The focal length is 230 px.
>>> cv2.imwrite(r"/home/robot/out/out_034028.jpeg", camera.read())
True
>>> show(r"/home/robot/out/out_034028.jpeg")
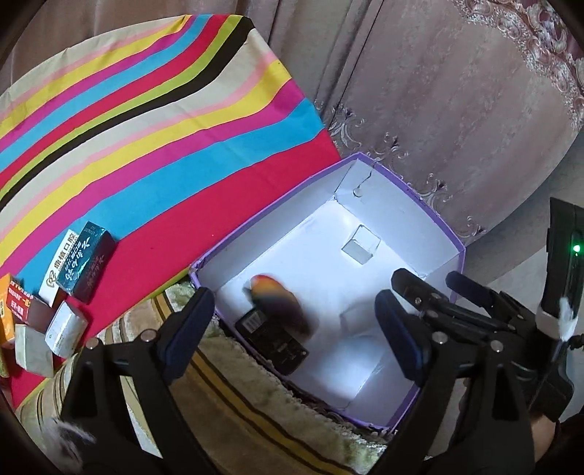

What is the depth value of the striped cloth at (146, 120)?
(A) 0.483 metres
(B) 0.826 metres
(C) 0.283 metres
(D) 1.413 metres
(C) 0.283 metres

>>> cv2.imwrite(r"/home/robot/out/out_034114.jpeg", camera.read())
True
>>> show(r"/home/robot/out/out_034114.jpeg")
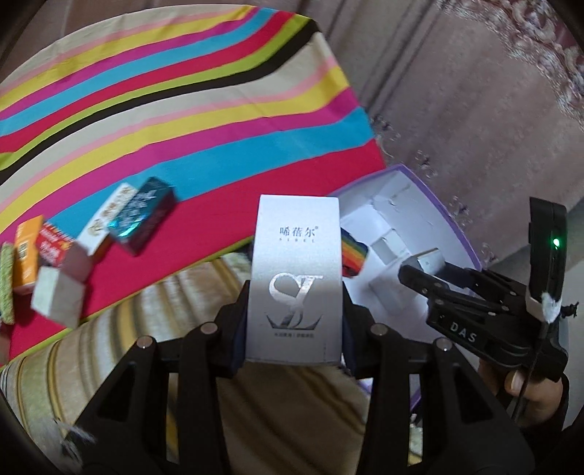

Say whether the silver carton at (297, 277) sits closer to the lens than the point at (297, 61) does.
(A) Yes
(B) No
(A) Yes

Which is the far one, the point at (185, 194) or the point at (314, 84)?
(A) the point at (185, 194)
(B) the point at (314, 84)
(B) the point at (314, 84)

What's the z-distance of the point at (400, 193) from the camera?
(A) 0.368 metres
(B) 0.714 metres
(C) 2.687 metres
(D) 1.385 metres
(A) 0.368 metres

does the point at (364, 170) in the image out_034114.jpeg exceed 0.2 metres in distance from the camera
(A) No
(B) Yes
(B) Yes

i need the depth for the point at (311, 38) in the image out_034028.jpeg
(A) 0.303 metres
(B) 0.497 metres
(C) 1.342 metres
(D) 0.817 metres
(B) 0.497 metres

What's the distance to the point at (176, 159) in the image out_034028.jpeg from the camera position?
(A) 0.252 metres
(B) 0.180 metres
(A) 0.252 metres

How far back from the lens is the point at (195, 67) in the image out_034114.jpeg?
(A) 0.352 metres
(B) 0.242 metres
(A) 0.352 metres

